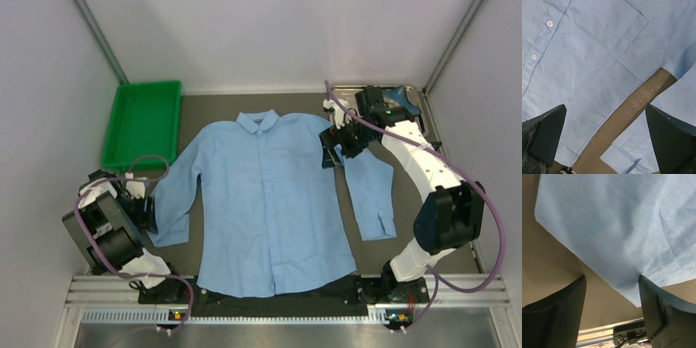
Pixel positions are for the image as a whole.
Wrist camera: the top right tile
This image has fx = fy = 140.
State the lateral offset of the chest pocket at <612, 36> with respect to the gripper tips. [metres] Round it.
Right: 0.01 metres.
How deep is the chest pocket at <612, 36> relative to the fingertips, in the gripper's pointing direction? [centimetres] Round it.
17 centimetres.
